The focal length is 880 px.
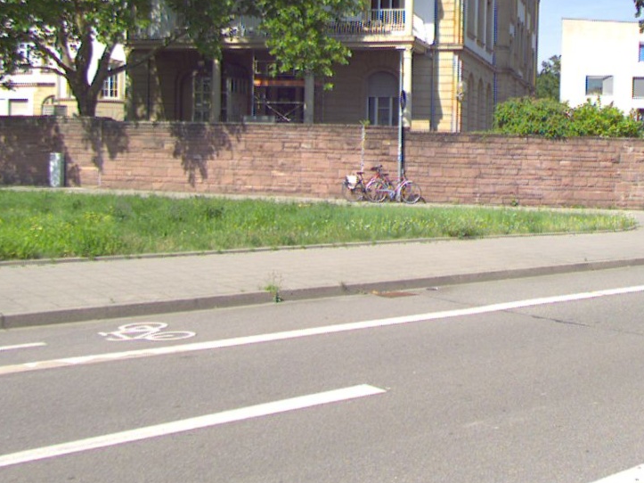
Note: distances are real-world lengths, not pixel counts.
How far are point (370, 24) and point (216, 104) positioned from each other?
25.9ft

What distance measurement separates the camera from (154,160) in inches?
1172

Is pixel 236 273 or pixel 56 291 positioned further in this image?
pixel 236 273

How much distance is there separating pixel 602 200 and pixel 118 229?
58.2ft

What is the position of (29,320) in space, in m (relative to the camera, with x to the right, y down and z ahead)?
(-2.74, 0.70, 8.62)

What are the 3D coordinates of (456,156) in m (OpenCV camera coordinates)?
(4.22, -2.55, 27.25)

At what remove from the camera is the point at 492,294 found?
1076 centimetres

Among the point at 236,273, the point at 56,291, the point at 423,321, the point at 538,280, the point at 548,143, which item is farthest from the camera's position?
the point at 548,143

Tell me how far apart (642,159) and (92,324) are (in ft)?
74.7

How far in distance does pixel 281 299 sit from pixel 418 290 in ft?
5.97

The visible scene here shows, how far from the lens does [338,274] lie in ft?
37.2

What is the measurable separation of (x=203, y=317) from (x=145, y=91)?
36522mm

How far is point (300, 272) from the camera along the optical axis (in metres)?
11.5

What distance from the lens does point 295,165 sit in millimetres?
28163

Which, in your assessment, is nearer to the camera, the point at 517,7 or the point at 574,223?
the point at 574,223

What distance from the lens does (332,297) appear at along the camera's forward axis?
10.5m

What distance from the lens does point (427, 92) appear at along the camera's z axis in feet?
129

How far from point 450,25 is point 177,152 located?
50.9ft

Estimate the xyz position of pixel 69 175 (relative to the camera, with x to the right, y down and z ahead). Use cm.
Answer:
(-857, -222, 3086)

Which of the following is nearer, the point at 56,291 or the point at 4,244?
the point at 56,291

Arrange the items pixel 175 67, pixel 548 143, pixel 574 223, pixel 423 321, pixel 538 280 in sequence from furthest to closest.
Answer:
pixel 175 67
pixel 548 143
pixel 574 223
pixel 538 280
pixel 423 321

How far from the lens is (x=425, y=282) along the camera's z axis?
11658 mm

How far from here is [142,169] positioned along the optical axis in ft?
97.9
